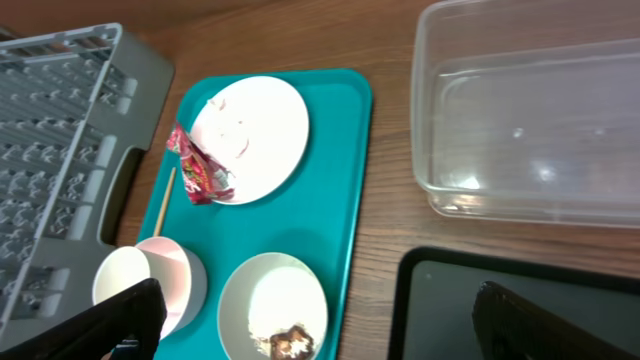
measured fingertip distance to the round white plate at (250, 130) = 38.6 cm
measured fingertip distance to the wooden chopstick at (172, 176) = 44.2 cm
